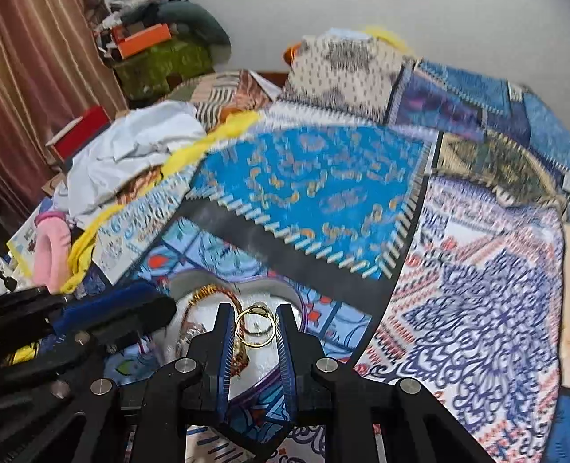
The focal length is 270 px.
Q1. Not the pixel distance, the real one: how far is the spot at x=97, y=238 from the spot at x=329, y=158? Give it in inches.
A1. 12.2

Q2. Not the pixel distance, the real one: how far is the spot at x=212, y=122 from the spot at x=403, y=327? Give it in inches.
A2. 33.7

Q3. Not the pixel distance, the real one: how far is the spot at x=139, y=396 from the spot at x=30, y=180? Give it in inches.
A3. 68.2

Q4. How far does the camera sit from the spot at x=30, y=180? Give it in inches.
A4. 40.8

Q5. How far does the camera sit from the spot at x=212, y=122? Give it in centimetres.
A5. 83.5

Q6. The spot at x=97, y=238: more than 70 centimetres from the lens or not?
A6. Nope

